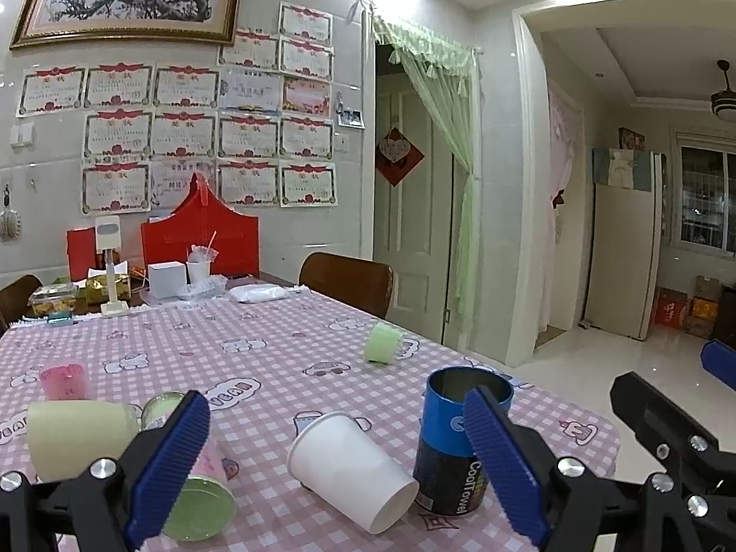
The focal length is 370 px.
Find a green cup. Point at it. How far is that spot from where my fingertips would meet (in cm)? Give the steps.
Where the fingertips would meet: at (333, 390), depth ~ 13.1 cm
Green cup: at (382, 343), depth ~ 52.8 cm
Ahead = object depth - fingertip depth = 52.8 - 13.1 = 39.7 cm
Right of the fingertips ~ 7.1 cm
Down from the fingertips ~ 3.6 cm
Distance = sqrt(ahead**2 + right**2 + down**2) = sqrt(39.7**2 + 7.1**2 + 3.6**2) = 40.5 cm
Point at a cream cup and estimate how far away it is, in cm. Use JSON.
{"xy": [79, 446], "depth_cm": 22.9}
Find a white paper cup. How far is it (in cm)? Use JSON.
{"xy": [353, 470], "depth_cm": 23.6}
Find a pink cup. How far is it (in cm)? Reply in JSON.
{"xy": [64, 381], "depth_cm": 30.6}
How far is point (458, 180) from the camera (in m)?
2.203
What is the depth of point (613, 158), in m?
2.401
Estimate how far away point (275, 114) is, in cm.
139.3
